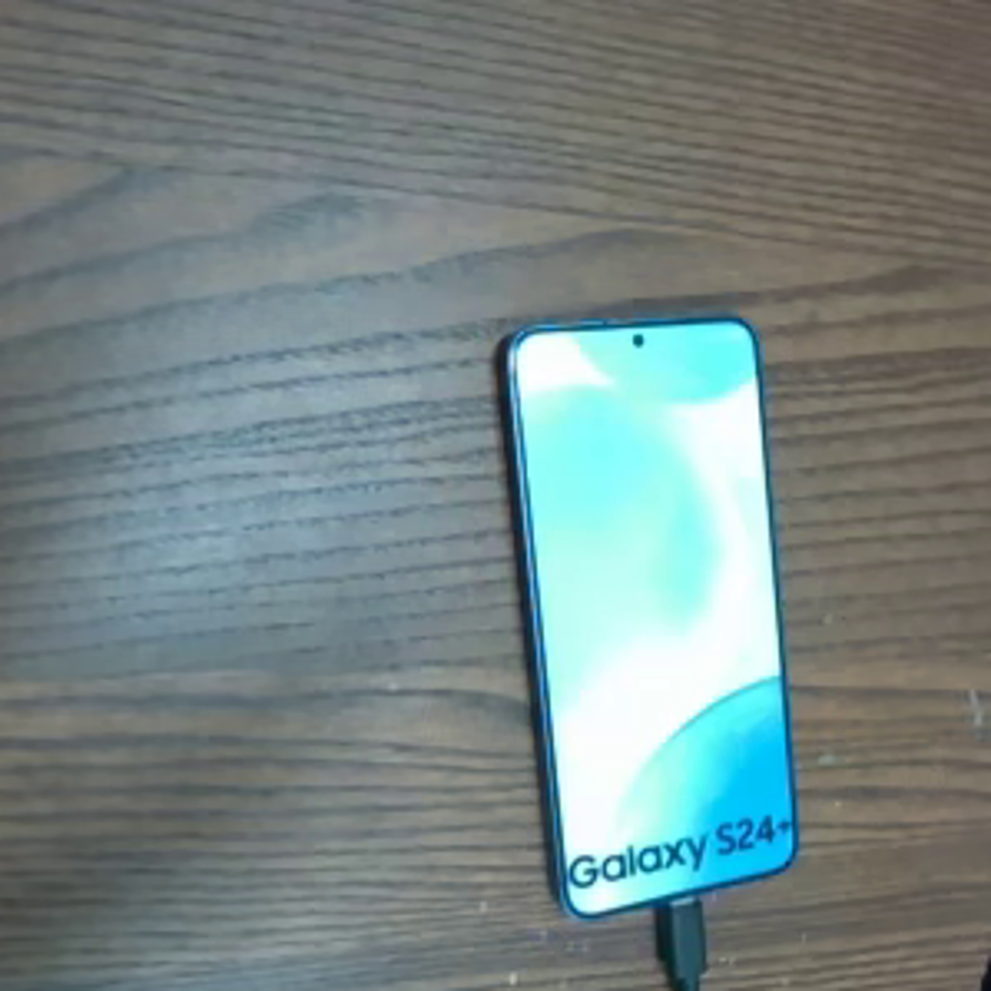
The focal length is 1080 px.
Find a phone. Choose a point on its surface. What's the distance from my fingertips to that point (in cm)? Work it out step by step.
Where the fingertips would meet: pixel (412, 980), depth: about 9.5 cm
Phone: pixel (638, 429), depth: about 28.3 cm
Ahead = object depth - fingertip depth = 28.3 - 9.5 = 18.8 cm
Right of the fingertips: about 5.7 cm
Down from the fingertips: about -7.8 cm
Straight-line distance = sqrt(ahead^2 + right^2 + down^2) = sqrt(18.8^2 + 5.7^2 + (-7.8)^2) = 21.1 cm
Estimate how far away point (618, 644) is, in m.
0.285
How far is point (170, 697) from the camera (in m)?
0.259
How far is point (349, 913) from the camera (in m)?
0.276
